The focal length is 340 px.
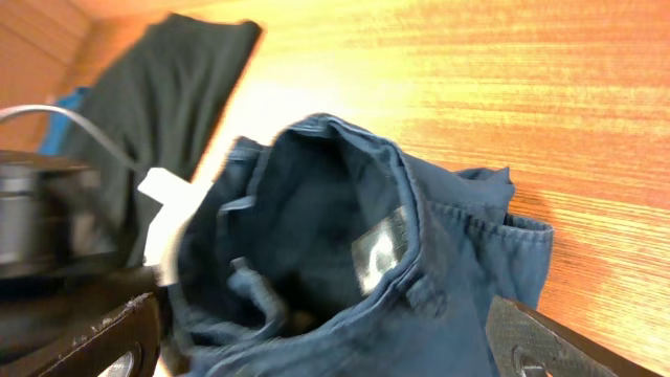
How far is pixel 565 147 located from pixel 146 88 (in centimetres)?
50.2

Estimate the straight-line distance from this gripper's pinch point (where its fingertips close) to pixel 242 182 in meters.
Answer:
0.145

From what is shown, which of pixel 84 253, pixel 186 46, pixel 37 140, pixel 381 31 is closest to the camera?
pixel 84 253

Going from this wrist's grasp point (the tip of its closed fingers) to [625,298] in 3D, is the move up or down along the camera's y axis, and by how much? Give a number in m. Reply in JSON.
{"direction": "down", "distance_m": 0.038}

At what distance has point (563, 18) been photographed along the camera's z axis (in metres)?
0.294

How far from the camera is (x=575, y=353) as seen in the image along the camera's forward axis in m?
0.064

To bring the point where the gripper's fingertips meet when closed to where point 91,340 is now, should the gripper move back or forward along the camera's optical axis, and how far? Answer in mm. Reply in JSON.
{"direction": "back", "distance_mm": 29}

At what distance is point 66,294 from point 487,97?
13.51 inches

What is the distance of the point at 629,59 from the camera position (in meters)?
0.263

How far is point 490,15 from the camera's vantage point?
0.325m

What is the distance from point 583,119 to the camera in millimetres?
262

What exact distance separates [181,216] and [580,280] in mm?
281

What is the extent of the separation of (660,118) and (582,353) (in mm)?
273

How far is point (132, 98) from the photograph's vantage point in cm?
47.4

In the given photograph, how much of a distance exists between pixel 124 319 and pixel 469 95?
0.310 m

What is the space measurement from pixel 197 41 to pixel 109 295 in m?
0.400

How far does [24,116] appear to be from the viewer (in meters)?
0.634

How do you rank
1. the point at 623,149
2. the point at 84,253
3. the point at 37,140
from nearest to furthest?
the point at 84,253 < the point at 623,149 < the point at 37,140

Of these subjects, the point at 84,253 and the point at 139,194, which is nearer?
the point at 84,253

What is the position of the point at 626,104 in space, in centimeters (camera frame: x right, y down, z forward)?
(22.3, -6.3, 25.4)

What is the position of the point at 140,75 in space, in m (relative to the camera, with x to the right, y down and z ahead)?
(-0.271, -0.158, 0.478)

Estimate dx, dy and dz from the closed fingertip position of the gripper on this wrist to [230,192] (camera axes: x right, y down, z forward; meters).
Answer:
(-0.066, -0.032, 0.127)

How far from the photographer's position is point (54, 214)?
0.599 feet

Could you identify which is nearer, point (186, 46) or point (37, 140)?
point (186, 46)

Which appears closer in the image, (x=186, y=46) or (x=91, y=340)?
(x=91, y=340)

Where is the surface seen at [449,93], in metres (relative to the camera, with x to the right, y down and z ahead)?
(0.110, -0.087, 0.316)

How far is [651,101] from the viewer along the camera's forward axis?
0.814ft
